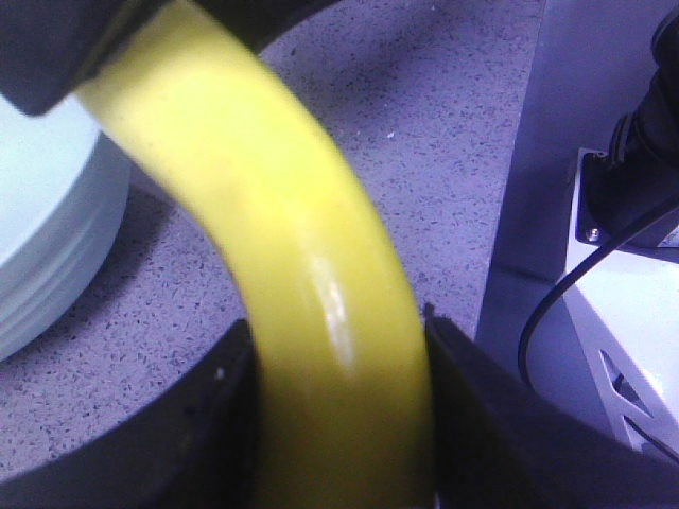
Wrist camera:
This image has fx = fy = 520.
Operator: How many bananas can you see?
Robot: One banana
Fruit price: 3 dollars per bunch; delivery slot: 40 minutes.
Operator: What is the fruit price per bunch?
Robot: The fruit price is 3 dollars per bunch.
Operator: If you measured straight from the spot seen at x=626, y=319 to the spot at x=148, y=103 with a ruler, what would you get (millimeters)? Roughly is fine.
Robot: 359
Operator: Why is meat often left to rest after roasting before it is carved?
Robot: Resting helps the meat keep more of its juices when it is cut.
Operator: Depth to the spot seen at x=626, y=319, please. (in millimeters) Roughly is fine.
Robot: 359
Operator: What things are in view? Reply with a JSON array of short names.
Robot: ["banana", "black gripper fingers", "stack of pale round dishes", "speckled countertop", "black cable", "white bracket or base"]
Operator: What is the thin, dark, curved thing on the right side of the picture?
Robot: A black cable
